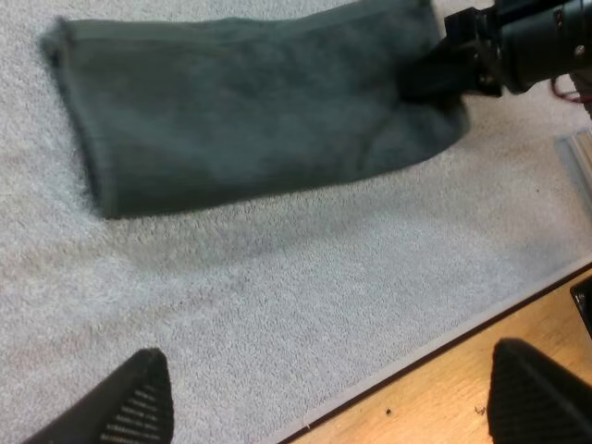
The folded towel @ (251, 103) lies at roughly 400 millimetres from the camera.
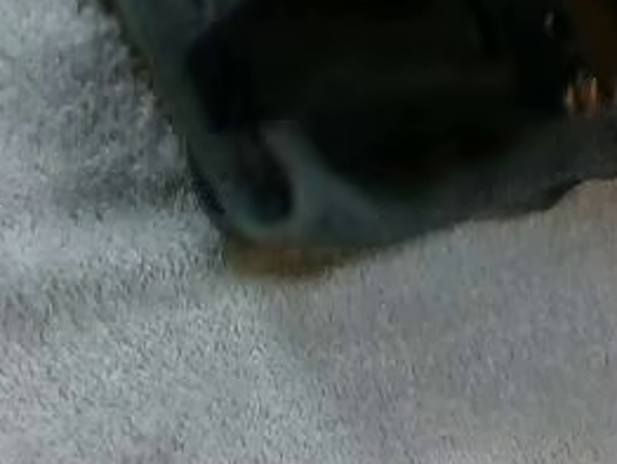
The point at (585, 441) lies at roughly 426 millimetres from the camera.
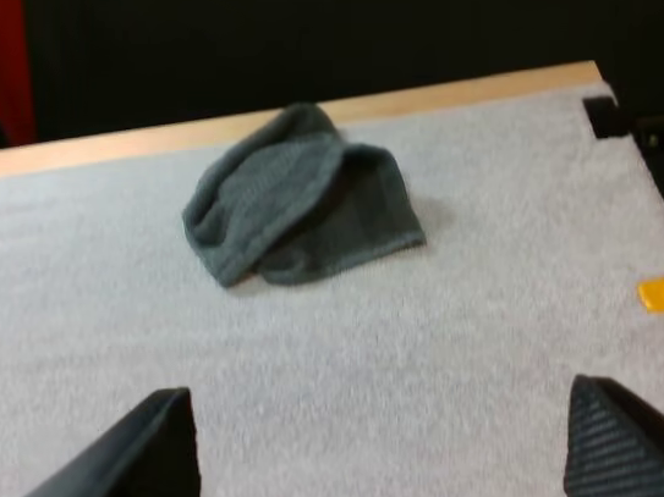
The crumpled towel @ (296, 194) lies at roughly 560 millimetres from the camera.
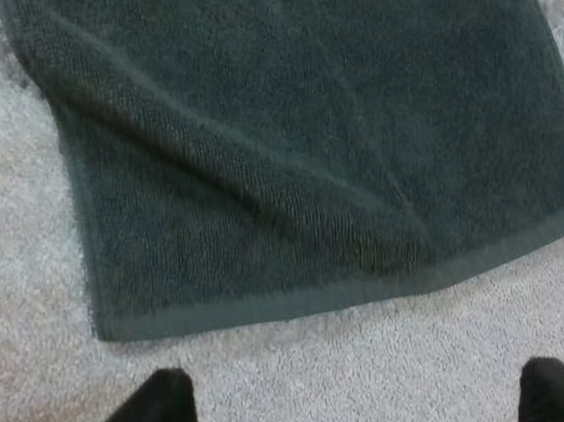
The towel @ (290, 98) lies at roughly 366 millimetres from the camera.
